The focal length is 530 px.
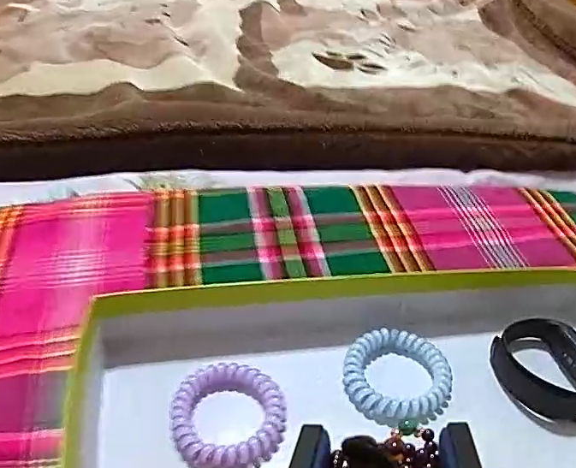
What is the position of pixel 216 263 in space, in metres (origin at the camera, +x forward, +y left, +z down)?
(0.311, 0.042, 0.017)

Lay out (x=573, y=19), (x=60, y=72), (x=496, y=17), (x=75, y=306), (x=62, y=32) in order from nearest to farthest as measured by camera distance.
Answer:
1. (x=75, y=306)
2. (x=60, y=72)
3. (x=62, y=32)
4. (x=573, y=19)
5. (x=496, y=17)

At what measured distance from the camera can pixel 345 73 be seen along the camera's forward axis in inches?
32.58

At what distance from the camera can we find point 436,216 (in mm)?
364

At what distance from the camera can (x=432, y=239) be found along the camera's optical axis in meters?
0.344

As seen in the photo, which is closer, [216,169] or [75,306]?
[75,306]

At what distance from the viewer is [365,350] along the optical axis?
9.80 inches

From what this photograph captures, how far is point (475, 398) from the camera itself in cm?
23.4

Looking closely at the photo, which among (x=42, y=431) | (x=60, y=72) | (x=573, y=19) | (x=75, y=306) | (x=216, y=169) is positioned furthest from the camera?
(x=573, y=19)

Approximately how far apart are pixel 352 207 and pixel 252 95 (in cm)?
33.6

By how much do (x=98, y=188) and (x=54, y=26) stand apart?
695mm

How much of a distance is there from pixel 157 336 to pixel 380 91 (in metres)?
0.581

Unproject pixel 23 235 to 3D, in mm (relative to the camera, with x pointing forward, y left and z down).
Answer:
(322, 178, -4)

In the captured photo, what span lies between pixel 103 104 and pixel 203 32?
0.422m

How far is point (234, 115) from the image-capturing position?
50.4 centimetres

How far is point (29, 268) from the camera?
0.298m

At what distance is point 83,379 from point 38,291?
0.328 feet

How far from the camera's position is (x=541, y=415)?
225 millimetres

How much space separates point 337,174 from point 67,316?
0.304 metres

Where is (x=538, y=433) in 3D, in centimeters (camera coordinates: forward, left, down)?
(21.7, -11.8, 9.4)

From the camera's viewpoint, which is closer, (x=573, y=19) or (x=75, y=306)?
(x=75, y=306)

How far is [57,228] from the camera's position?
0.327 meters

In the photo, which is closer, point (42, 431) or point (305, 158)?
point (42, 431)
